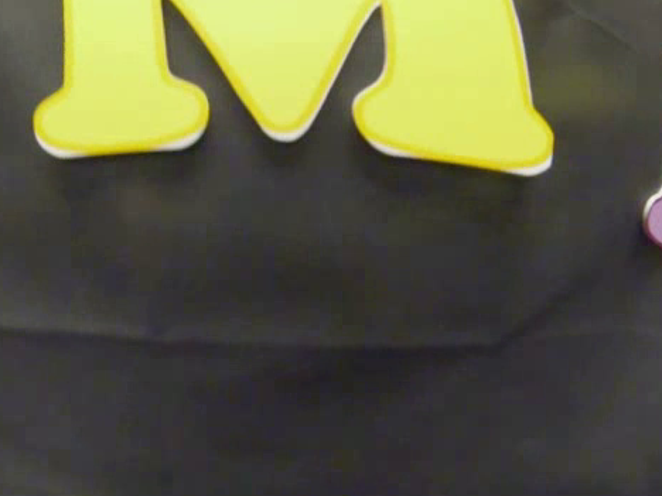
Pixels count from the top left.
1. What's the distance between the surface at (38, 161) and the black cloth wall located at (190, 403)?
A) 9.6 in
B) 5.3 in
A
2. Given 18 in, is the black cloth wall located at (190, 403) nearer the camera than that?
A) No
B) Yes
B
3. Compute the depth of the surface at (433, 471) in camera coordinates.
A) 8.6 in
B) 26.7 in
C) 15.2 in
C
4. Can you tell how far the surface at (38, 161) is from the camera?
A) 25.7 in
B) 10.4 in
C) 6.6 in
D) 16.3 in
B
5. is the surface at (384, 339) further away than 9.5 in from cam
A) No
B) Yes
B
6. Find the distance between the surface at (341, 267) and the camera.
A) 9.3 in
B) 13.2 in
B
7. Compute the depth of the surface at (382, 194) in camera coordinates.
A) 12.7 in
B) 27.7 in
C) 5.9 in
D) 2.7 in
A
